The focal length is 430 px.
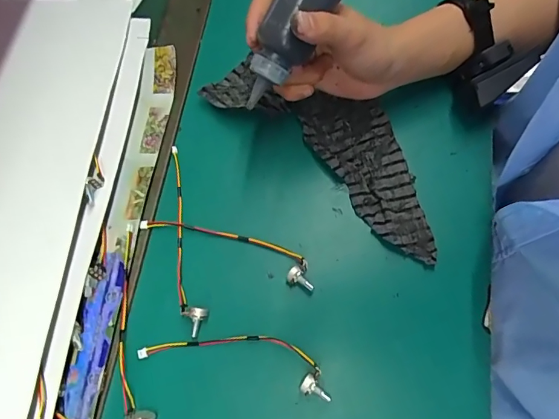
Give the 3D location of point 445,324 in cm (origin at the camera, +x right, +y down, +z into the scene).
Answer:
(13.9, 9.6, 36.0)

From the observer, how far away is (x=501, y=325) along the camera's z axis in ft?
1.164

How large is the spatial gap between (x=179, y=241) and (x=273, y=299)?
0.328 ft

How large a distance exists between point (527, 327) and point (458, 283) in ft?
0.197

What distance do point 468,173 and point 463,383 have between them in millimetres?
184

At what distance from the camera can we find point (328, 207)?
1.308 feet

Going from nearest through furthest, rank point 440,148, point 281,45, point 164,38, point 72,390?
point 281,45, point 72,390, point 440,148, point 164,38

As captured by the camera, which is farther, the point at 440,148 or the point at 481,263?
the point at 440,148

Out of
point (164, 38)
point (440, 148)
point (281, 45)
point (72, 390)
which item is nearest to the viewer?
point (281, 45)

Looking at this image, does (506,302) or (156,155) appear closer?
(506,302)

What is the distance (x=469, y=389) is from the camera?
1.121ft

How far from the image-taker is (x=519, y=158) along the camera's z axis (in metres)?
0.311

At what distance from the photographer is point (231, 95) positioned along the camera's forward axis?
0.431m

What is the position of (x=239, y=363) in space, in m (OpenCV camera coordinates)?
(-0.033, 0.127, 0.354)

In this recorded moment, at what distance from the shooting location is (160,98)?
1.451 ft

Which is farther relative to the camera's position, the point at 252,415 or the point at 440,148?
the point at 440,148

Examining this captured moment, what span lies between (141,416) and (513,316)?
305mm

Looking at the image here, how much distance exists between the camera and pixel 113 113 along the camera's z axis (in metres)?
0.422

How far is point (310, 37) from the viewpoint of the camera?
0.960 ft

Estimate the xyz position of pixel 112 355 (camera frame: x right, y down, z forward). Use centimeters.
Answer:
(-13.8, 12.1, 35.5)

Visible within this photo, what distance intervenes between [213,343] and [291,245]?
0.355 feet

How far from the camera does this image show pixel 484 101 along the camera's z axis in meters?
0.378

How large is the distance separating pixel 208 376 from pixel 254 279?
0.088 metres
